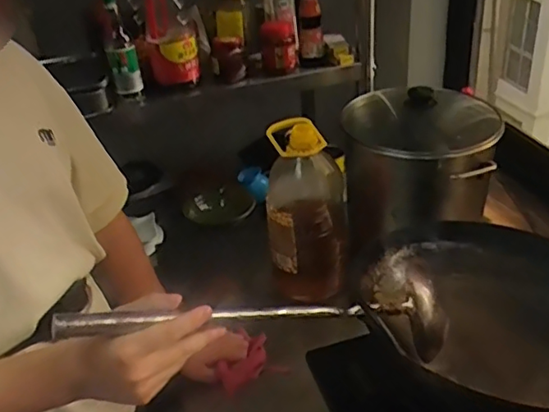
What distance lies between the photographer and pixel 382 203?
3.756 feet

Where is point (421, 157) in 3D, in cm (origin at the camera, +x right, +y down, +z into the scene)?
(27.5, -9.0, 108.4)

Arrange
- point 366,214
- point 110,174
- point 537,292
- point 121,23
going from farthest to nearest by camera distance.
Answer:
point 121,23 > point 366,214 > point 110,174 > point 537,292

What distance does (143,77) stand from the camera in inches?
55.31

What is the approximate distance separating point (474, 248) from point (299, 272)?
363 millimetres

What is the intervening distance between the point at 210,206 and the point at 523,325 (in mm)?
1079

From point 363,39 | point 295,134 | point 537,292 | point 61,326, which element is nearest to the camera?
point 61,326

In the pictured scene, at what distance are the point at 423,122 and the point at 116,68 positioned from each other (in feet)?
2.315

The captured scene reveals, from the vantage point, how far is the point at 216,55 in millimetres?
1460

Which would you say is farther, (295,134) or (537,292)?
(295,134)

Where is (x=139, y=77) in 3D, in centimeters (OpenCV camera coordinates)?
(-31.9, -30.4, 140.1)

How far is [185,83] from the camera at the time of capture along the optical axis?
145.1cm

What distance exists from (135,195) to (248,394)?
929 millimetres

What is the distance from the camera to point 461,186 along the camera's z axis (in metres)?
1.094

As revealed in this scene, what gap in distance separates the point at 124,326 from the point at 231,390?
1.675ft

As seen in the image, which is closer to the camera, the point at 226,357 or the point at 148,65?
the point at 226,357

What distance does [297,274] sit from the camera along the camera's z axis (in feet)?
3.765

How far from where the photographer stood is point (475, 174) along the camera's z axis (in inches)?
41.39

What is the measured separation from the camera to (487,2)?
1.723m

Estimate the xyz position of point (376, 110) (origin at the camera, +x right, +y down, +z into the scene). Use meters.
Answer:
(0.223, -0.209, 1.271)

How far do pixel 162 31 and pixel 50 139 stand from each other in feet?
2.272

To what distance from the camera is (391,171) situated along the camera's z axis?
1.110 metres

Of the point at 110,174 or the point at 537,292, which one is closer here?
the point at 537,292
